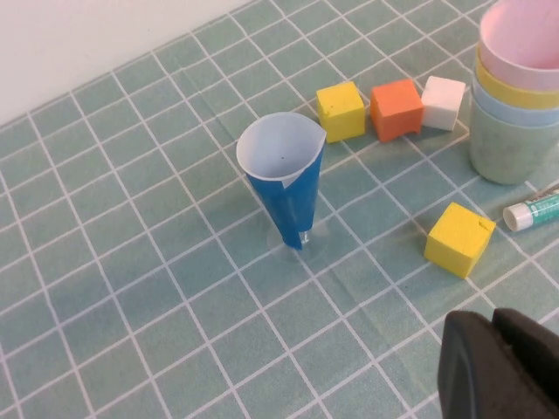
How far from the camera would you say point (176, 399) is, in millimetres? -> 384
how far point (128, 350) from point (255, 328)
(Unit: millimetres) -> 98
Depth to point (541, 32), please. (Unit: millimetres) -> 373
